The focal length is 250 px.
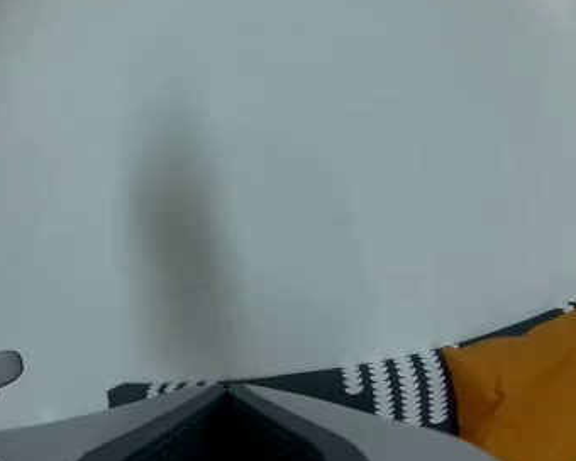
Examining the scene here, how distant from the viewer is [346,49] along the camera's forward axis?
0.444 m

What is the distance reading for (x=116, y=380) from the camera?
0.574 metres

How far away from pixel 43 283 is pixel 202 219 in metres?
0.597

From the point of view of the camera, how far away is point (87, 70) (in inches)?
18.33

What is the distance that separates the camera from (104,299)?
1.778 ft

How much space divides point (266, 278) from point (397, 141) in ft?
1.195

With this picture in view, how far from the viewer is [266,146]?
0.480m

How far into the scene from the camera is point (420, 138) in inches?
18.10

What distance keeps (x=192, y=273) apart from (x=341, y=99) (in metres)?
0.462

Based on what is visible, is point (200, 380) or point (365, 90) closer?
point (365, 90)

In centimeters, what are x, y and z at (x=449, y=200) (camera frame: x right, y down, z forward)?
(31.3, -6.1, 47.2)

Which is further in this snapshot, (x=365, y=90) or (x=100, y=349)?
(x=100, y=349)

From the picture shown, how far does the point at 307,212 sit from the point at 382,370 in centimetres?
36.5

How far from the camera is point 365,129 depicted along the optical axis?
465mm

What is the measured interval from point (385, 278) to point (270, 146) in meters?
0.340

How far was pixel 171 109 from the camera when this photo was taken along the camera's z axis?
1.561ft

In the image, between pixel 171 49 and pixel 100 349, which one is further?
pixel 100 349

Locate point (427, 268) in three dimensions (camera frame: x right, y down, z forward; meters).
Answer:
(0.282, 0.070, 0.493)

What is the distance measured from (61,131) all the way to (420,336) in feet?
3.276

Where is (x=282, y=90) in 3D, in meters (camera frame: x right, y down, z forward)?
(-0.004, -0.265, 0.462)

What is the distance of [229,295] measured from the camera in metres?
0.524
